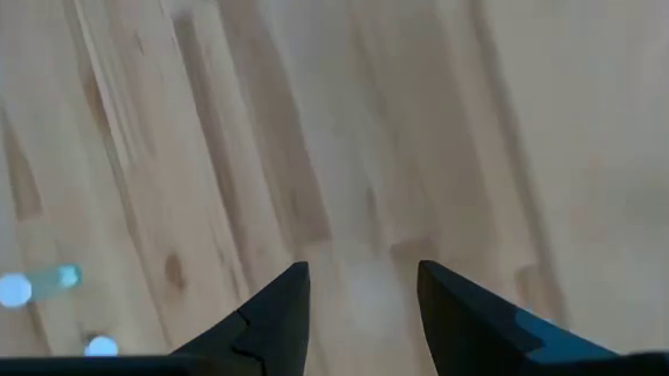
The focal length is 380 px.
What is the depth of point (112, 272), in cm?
35.6
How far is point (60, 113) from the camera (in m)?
0.35
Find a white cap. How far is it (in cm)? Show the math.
Position in the image: (13, 285)
Endpoints: (14, 273), (14, 307)
Span in pixels = 307 - 273 = 34 px
True span ~ 2.8 cm
Depth = focal length * true span / span in pixels = 380 * 2.8 / 34 = 31.3 cm
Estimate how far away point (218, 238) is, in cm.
33.8
